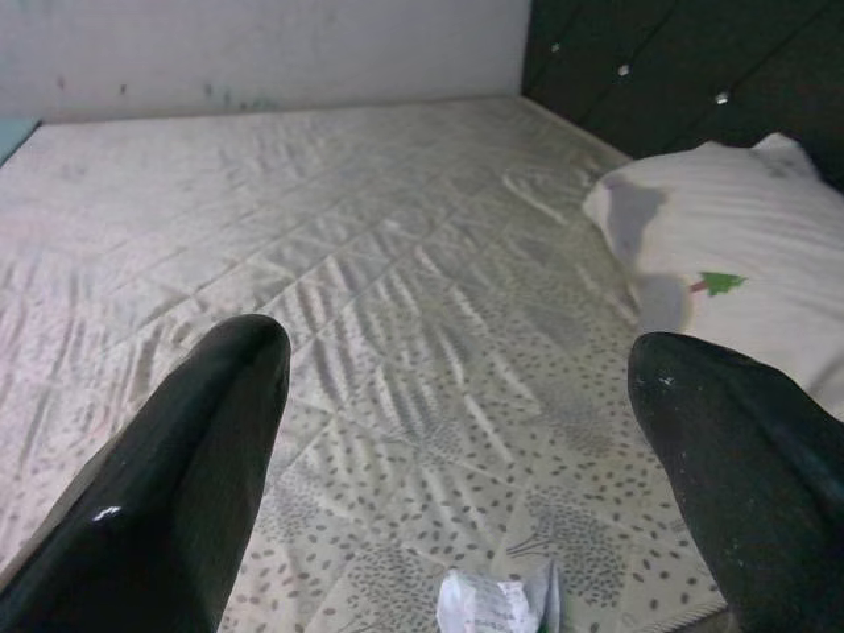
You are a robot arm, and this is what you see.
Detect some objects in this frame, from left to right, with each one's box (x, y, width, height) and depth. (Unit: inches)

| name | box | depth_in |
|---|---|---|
| crumpled white wrapper | [437, 560, 125, 73] | 14.6 |
| white pillow | [584, 135, 260, 282] | 22.1 |

